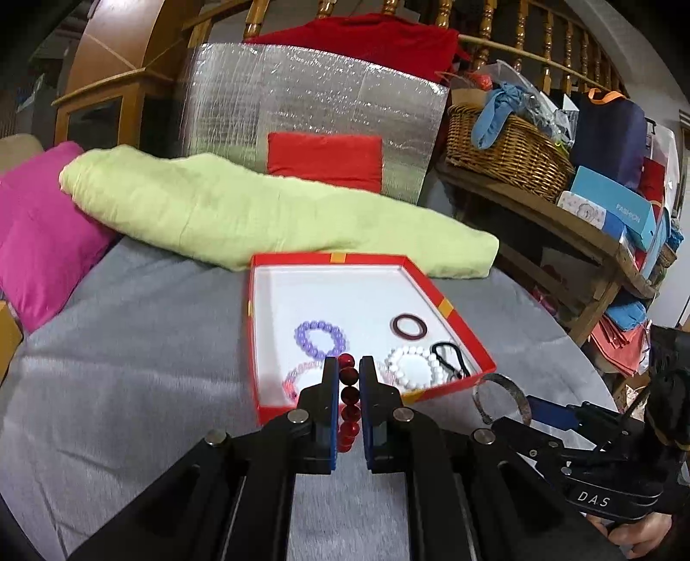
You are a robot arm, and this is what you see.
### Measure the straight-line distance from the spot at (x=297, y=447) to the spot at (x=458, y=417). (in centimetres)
Close to 22.9 cm.

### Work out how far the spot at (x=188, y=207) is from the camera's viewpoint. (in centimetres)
Depth: 32.7 cm.

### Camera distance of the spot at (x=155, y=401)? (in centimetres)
Maybe 18.3 cm.

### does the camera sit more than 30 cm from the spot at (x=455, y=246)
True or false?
true

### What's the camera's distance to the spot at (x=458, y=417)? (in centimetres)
The camera is 23.8 cm from the spot at (x=458, y=417).

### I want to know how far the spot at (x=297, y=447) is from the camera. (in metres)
It's 0.070 m away.

